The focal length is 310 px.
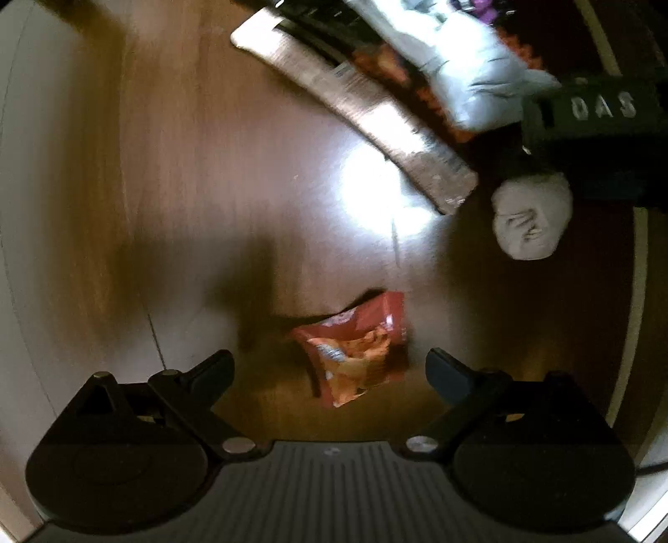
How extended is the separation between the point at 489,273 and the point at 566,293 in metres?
0.061

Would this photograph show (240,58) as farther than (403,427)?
No

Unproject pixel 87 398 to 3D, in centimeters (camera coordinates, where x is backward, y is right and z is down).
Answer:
(-6.5, -7.0, 3.4)

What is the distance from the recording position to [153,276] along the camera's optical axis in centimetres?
14.2

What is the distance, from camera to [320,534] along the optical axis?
38 millimetres

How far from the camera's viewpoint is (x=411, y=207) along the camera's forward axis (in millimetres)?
140

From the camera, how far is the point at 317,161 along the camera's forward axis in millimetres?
135

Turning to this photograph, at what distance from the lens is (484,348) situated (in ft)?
0.505

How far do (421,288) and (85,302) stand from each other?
190 mm

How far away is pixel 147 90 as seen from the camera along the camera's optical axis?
124 mm

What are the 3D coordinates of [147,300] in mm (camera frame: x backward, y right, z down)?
(-145, -97, 12)

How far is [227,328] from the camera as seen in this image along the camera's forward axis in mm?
149

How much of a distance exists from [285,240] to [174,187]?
62mm

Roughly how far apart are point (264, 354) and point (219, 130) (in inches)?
4.45

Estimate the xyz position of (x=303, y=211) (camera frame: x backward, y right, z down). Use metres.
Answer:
(-0.140, -0.012, -0.030)

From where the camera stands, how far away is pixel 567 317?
0.499 feet

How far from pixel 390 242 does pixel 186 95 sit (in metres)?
0.127

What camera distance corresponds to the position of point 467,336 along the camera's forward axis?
0.499 feet

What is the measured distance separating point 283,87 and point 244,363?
13.9 centimetres
